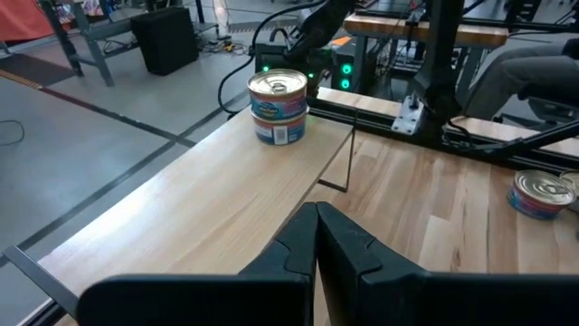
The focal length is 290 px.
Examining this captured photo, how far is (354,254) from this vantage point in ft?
0.216

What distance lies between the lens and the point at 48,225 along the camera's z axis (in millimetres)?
1606

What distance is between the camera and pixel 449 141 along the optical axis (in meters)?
0.651

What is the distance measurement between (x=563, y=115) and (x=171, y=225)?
2176 mm

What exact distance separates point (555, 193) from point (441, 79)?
27.7 cm

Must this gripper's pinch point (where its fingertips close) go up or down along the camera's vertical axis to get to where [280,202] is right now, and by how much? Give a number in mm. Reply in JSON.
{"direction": "down", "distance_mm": 25}

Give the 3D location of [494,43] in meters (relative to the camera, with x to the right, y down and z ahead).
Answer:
(0.889, -0.535, 1.266)

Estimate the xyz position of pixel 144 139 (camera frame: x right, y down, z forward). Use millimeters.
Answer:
(-1123, -195, 2228)

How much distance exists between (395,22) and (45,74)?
12.438 ft

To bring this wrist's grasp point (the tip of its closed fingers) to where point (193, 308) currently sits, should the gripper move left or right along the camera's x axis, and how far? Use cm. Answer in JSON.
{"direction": "left", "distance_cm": 2.2}

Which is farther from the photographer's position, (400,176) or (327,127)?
(400,176)

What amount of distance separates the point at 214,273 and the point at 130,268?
0.086m

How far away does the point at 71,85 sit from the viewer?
3.044m

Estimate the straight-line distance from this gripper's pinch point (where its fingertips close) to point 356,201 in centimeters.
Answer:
45.8

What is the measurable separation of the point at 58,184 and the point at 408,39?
2.273 metres

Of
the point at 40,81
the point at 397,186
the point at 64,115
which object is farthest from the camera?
the point at 40,81

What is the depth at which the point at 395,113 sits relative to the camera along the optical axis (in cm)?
77.5

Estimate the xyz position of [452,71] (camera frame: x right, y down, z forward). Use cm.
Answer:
(31.7, -18.5, 57.0)

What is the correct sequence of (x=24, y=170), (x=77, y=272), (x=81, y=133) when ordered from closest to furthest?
(x=77, y=272) < (x=24, y=170) < (x=81, y=133)

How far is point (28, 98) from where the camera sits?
9.348ft

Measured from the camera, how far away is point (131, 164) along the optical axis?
200.3cm

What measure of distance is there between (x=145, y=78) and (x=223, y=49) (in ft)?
3.630

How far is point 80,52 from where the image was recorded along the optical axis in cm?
324.2

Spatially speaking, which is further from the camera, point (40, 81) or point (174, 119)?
point (40, 81)

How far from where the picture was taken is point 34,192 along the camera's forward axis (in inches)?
71.26

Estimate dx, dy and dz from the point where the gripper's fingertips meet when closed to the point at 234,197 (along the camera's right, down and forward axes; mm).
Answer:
(-79, 21, 251)
